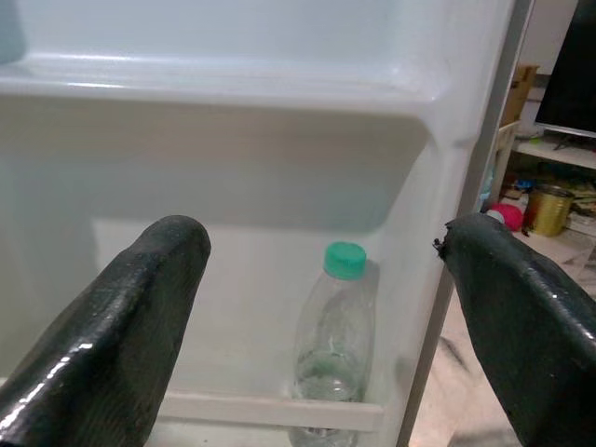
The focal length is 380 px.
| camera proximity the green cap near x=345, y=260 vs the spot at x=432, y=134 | The spot at x=432, y=134 |
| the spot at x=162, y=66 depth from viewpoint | 226 millimetres |
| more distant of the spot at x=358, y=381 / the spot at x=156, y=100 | The spot at x=358, y=381 |
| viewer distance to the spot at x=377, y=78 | 228 millimetres |
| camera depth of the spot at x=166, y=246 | 78 millimetres |
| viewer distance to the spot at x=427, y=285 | 201 millimetres |
